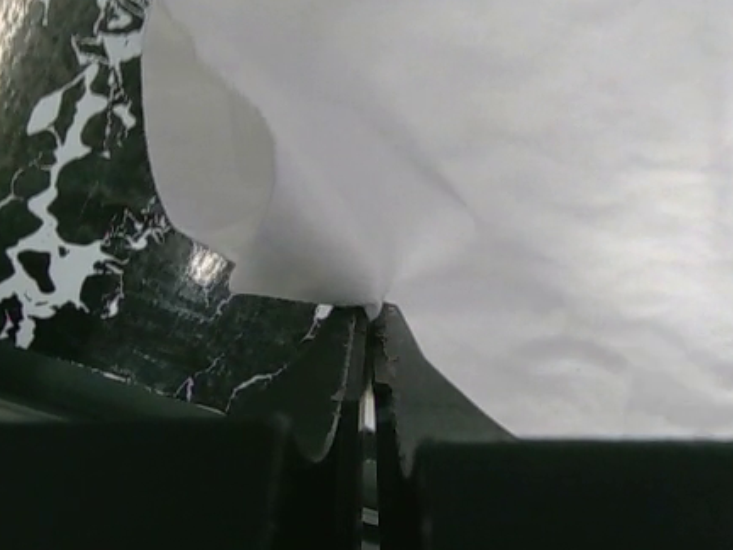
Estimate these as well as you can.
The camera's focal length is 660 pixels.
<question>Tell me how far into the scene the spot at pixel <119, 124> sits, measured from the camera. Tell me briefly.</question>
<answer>The range from the camera to the spot at pixel <119, 124> is 8.1 inches.</answer>
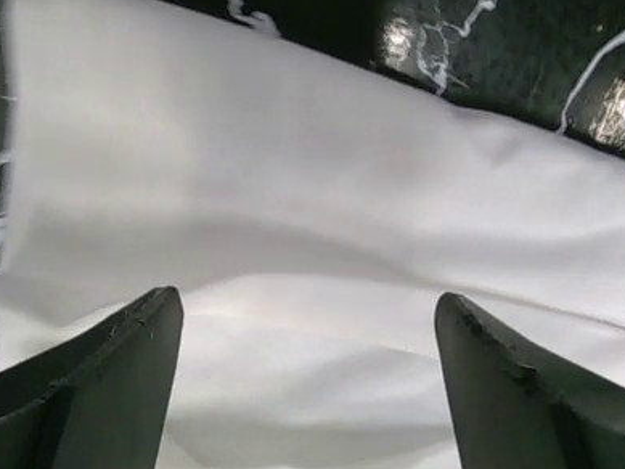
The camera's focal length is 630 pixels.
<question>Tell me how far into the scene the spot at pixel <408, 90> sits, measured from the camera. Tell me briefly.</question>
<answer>The range from the camera to the spot at pixel <408, 90> is 6.9 inches.</answer>
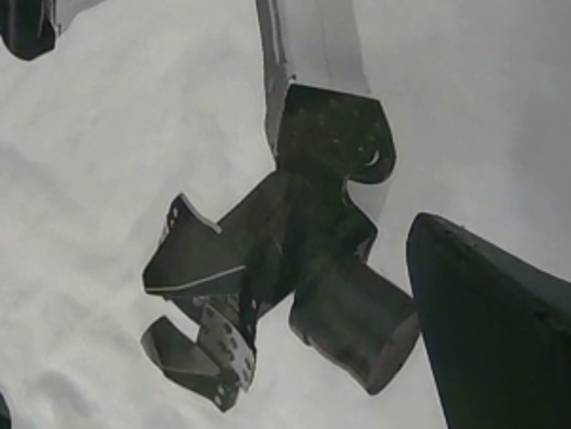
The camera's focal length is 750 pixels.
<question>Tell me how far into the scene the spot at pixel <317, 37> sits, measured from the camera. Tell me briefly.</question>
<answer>The range from the camera to the spot at pixel <317, 37> is 8.7 inches.</answer>
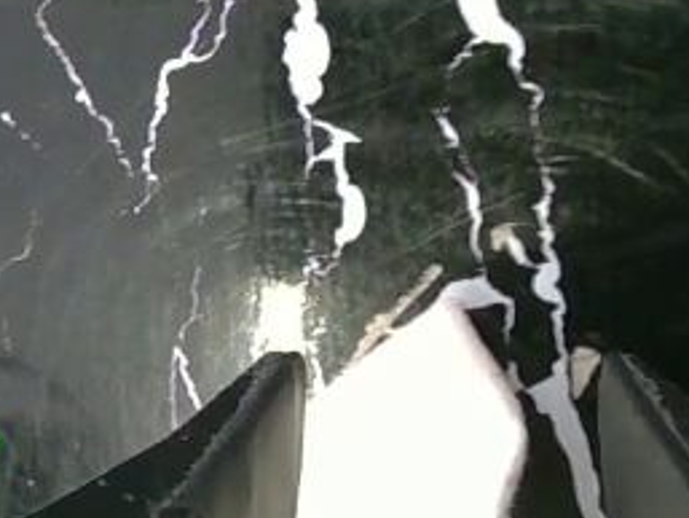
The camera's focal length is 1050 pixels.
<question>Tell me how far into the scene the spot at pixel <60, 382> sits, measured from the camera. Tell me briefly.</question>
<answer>The range from the camera to the spot at pixel <60, 382> is 8.5 inches.</answer>
